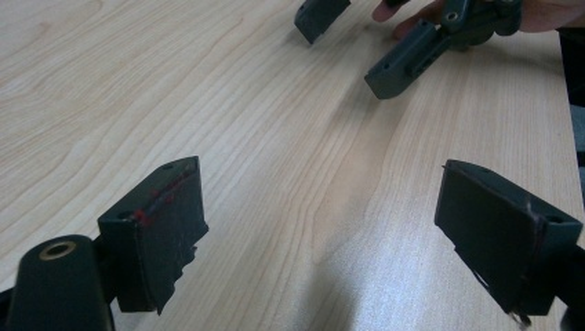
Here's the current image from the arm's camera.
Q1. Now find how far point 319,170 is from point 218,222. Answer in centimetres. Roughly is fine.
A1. Looks like 6 cm.

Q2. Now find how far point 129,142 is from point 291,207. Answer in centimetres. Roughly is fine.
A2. Looks like 9 cm.

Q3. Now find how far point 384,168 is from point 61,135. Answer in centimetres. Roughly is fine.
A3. Looks like 17 cm.

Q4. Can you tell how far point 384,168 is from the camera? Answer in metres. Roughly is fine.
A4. The camera is 0.17 m from point 384,168.

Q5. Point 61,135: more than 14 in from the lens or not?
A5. no

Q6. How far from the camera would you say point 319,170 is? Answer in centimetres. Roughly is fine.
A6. Its depth is about 16 cm.

